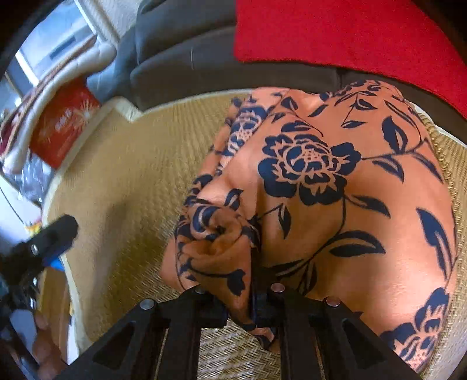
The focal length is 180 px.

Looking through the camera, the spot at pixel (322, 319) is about 6.3cm away.
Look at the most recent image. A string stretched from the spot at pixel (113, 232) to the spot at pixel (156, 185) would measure 14.8cm.
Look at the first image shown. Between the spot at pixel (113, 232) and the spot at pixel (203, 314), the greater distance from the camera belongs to the spot at pixel (113, 232).
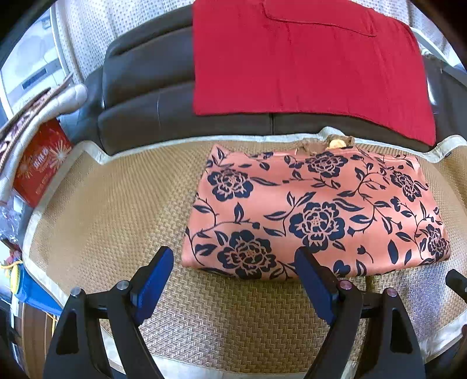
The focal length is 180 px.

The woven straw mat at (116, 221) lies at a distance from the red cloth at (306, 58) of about 58.3cm.
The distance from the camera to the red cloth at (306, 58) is 32.2cm.
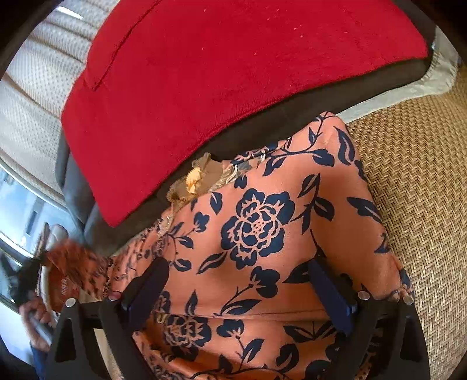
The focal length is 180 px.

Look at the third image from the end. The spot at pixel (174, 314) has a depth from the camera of 6.7cm.
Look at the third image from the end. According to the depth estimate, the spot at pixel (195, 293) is 8.2cm from the camera.
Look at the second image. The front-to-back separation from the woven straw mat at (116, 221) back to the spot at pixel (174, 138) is 22.4cm.
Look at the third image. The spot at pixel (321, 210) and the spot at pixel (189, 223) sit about 12.7cm from each other.
